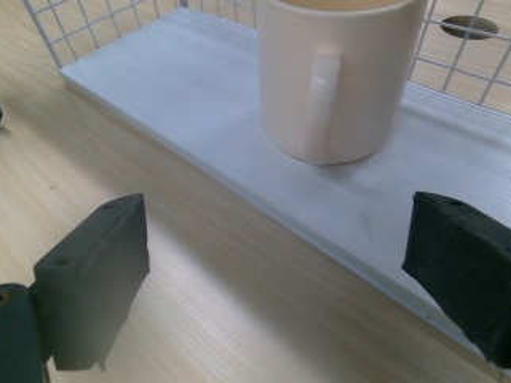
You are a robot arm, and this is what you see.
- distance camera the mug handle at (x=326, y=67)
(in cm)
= 15.3
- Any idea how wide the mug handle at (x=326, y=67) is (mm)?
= 12
